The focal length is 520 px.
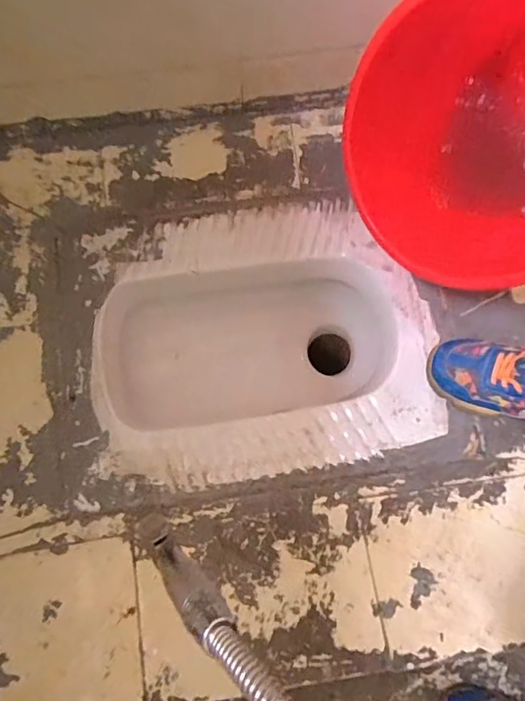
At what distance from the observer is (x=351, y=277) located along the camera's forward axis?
2.593 feet

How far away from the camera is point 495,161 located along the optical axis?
0.71m

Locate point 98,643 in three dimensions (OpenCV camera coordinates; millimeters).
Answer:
(-196, 349, 621)

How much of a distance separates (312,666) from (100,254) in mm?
608

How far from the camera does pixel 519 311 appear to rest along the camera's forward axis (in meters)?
0.73

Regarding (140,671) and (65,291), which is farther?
(65,291)

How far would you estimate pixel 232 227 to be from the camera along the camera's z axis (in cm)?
76.9

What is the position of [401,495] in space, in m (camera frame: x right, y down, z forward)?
(0.183, 0.189, 0.681)

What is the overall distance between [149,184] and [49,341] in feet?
0.90

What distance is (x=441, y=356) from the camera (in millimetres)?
694

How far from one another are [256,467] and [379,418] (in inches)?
7.14

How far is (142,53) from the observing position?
670mm

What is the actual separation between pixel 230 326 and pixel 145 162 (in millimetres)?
282

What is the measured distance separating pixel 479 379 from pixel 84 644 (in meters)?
0.58

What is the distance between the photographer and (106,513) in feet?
2.19

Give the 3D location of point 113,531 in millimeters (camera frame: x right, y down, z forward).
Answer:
(-190, 231, 662)

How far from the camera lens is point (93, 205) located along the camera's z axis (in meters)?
0.77

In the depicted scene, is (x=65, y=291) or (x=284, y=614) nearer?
(x=284, y=614)

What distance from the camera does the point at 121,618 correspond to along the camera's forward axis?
24.90 inches

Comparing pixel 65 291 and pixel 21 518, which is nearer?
pixel 21 518

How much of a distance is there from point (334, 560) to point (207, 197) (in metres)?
0.54
